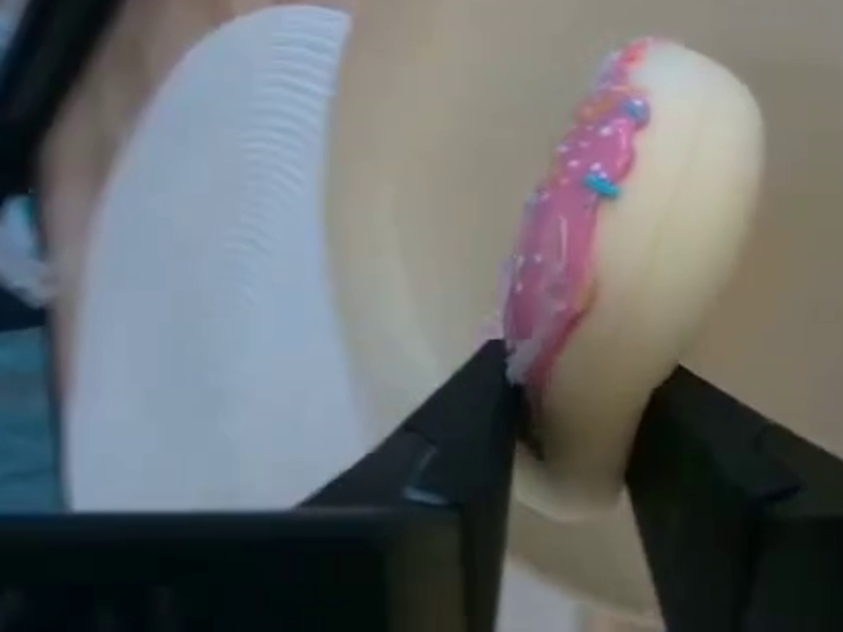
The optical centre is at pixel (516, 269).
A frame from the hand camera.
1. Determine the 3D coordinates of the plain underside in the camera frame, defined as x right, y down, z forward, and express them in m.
(0.018, 0.015, 0.085)
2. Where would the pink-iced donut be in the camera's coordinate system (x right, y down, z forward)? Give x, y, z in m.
(0.014, 0.001, 0.081)
